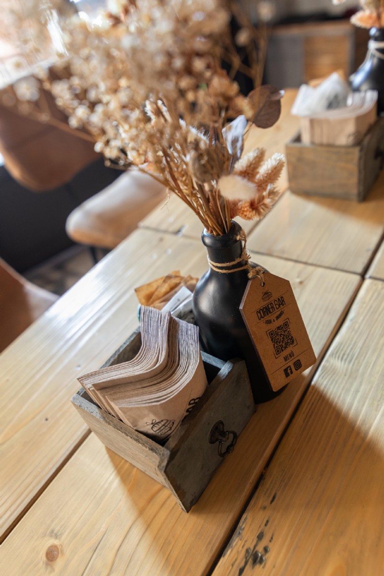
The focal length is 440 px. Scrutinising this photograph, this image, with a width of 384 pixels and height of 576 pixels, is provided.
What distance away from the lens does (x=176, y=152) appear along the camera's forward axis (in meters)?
0.51

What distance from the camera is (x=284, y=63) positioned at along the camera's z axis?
10.7ft

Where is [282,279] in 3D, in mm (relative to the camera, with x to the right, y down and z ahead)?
(130, -13, 626)

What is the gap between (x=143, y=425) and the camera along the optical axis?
1.84 ft

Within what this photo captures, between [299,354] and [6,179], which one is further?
[6,179]

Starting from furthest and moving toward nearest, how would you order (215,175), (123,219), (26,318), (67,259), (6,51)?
(67,259)
(6,51)
(123,219)
(26,318)
(215,175)

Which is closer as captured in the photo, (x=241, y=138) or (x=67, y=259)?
(x=241, y=138)

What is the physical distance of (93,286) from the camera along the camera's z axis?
1.08 metres

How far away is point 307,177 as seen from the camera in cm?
115

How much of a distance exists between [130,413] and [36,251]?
2.45 meters

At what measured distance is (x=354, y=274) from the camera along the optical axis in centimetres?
90

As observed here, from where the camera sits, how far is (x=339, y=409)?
68cm

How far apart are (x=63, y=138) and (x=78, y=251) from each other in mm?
927

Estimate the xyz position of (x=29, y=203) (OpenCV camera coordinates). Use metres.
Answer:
(-1.00, -0.52, 2.68)

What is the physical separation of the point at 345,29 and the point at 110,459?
3.09 meters

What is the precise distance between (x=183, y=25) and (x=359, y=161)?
0.80 meters

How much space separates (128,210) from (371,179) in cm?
107

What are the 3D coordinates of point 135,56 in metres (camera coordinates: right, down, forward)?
(-0.05, -0.19, 0.36)

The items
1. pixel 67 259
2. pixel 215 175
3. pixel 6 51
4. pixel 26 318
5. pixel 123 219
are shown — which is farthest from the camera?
pixel 67 259

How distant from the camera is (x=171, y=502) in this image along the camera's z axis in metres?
0.63

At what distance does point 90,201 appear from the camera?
2.06 m

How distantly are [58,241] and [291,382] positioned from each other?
2428 millimetres
